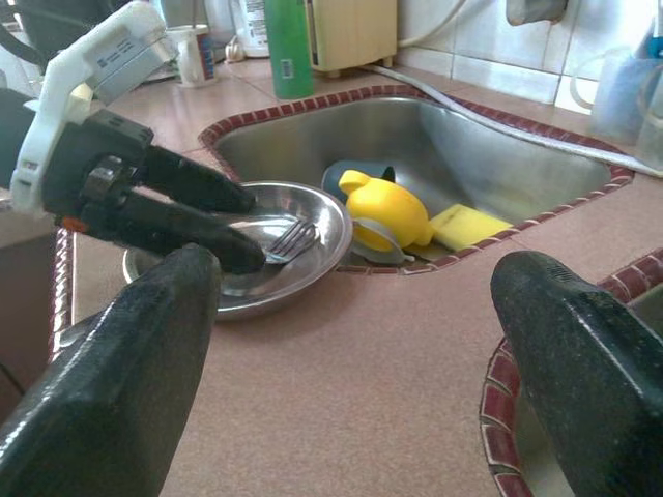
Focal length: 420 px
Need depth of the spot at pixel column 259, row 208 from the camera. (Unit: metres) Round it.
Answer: 0.33 metres.
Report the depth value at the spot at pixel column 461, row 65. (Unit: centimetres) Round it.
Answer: 63 centimetres.
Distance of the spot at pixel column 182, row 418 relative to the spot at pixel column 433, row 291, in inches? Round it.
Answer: 8 inches.
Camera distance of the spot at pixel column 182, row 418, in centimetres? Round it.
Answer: 8 centimetres.
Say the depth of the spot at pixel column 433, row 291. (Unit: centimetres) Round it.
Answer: 25 centimetres.
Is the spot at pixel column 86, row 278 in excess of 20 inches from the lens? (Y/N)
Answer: N.
